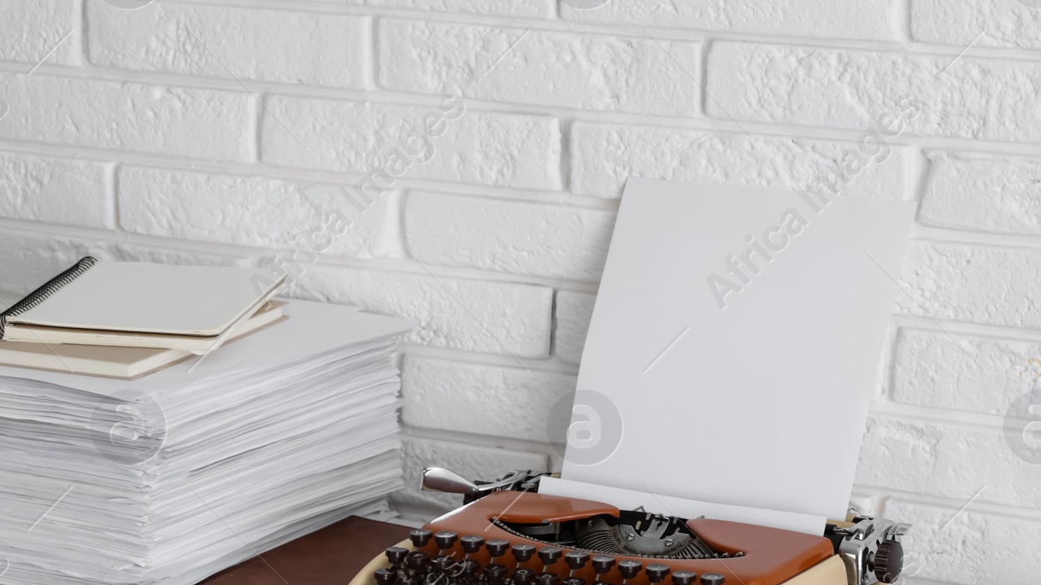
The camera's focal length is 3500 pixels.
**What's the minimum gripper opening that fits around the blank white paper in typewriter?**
0.20 meters

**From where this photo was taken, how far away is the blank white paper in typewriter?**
2.29 meters

